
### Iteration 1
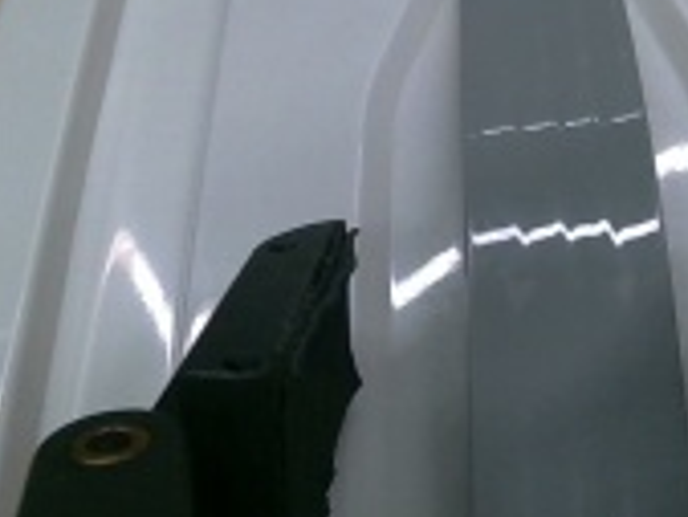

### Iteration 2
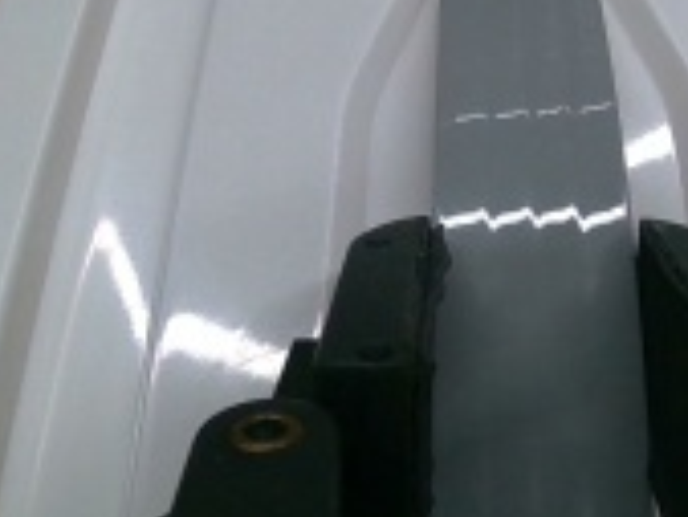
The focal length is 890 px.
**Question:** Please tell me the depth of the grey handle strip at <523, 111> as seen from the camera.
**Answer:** About 0.106 metres.

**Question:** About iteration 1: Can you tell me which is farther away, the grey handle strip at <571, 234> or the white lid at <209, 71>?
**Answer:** The white lid.

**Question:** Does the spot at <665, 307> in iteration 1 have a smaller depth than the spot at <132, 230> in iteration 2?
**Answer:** Yes.

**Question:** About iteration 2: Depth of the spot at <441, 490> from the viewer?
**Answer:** About 0.088 metres.

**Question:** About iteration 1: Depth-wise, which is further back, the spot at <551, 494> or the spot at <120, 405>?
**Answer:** The spot at <120, 405>.

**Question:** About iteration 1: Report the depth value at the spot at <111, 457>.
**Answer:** About 0.070 metres.

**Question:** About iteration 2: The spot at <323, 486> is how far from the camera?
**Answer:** About 0.063 metres.

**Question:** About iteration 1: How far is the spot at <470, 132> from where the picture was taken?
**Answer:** About 0.119 metres.

